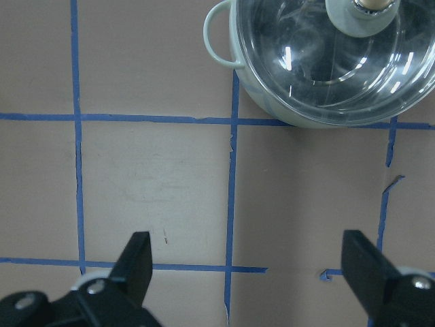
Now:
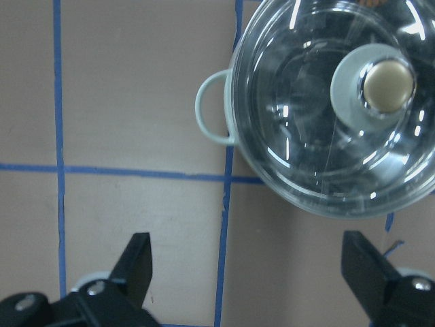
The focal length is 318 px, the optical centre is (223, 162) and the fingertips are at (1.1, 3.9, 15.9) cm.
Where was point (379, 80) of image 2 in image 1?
out of view
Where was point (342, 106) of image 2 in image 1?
[337, 14]
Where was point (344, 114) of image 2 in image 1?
[338, 22]
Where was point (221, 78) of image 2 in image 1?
[227, 4]
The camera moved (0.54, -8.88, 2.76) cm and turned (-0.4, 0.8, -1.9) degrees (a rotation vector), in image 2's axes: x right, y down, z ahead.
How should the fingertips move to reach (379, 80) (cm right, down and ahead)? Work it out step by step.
Same point in image 1: out of view, so can't triangulate
Estimated depth ≈ 24.1 cm
Right of the camera = (x − centre x) × depth ÷ focal length = (379 − 223) × 24.1 ÷ 318 = 11.8 cm
Down from the camera = (y − centre y) × depth ÷ focal length = (80 − 162) × 24.1 ÷ 318 = -6.2 cm
Offset = (right, down, depth) − fingertips = (11.8, -6.2, 24.1) − (1.1, 3.9, 15.9) = (10.7, -10.1, 8.2) cm
Would closing now pinch that exact spot? no
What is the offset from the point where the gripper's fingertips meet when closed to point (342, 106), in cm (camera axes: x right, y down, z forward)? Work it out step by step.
Same point in image 1: (337, 14)
Lens distortion: small
Corrected for the turn = (337, 14) rotated by (0.4, -0.8, 1.9) degrees = (337, 16)
Parallax in y = 16 − 106 = -90 px
Pixels from centre = 16 − 162 = -146 px
Depth = (focal length × move down − pixels from centre × move ahead) ÷ parallax = (318 × (-8.88) − (-146) × 2.76) ÷ (-90) = (-2823.84 − (-402.96)) ÷ (-90) = -2420.88 ÷ (-90) = 26.9 cm
Right of the camera = (x − centre x) × depth ÷ focal length = (342 − 223) × 26.9 ÷ 318 = 10.1 cm
Down from the camera = (y − centre y) × depth ÷ focal length = (106 − 162) × 26.9 ÷ 318 = -4.7 cm
Offset = (right, down, depth) − fingertips = (10.1, -4.7, 26.9) − (1.1, 3.9, 15.9) = (9.0, -8.6, 11.0) cm
Would closing now pinch that exact spot? no
